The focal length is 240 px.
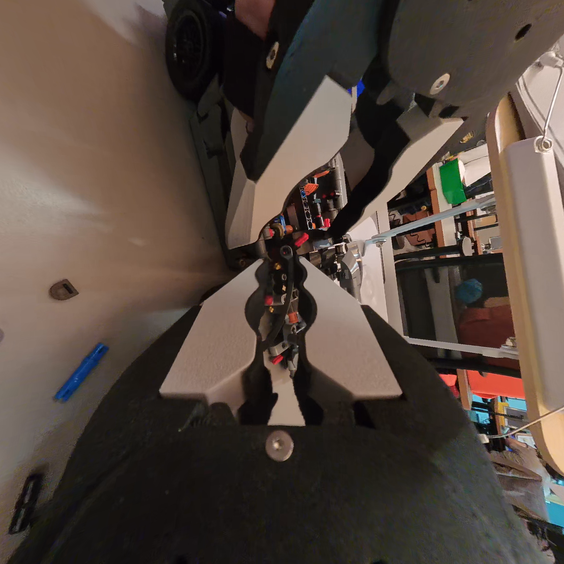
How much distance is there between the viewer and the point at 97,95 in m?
0.120

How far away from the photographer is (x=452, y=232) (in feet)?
5.449

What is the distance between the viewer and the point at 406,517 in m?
0.040

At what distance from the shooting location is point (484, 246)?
4114mm

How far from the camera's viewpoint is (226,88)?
3.86 inches

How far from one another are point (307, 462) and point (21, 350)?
11.5 centimetres

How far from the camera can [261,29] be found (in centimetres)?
7.9

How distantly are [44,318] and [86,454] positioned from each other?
76 mm

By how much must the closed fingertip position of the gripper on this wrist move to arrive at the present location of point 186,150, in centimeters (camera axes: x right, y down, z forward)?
(-6.3, -7.1, 0.2)

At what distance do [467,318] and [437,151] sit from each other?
3.599ft

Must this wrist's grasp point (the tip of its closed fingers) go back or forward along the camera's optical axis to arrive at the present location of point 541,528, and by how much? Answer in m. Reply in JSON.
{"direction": "forward", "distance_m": 0.097}

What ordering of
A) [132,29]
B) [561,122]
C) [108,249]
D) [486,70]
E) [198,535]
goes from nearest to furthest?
1. [198,535]
2. [486,70]
3. [108,249]
4. [132,29]
5. [561,122]

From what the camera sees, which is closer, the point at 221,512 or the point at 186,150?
the point at 221,512

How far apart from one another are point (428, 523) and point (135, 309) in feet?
0.435

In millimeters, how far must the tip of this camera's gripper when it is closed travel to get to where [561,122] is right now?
253

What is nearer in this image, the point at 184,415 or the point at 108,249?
the point at 184,415

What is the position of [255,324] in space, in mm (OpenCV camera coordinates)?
(-12, 19, 108)

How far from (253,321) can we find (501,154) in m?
0.258

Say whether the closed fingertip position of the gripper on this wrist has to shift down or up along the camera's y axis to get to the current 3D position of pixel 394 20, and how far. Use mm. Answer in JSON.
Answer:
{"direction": "up", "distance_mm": 47}

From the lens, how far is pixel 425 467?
1.83 inches

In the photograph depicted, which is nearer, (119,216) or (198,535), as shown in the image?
(198,535)

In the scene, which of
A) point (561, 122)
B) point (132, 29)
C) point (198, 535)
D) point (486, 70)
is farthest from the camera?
point (561, 122)

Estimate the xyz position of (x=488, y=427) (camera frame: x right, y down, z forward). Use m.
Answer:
(2.733, 1.928, 3.134)

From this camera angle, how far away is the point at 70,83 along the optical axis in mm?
112

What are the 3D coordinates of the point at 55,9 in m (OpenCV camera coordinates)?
(-0.106, -0.128, 0.111)

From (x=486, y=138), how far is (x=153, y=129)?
0.274 metres

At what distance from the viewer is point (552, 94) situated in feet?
0.644
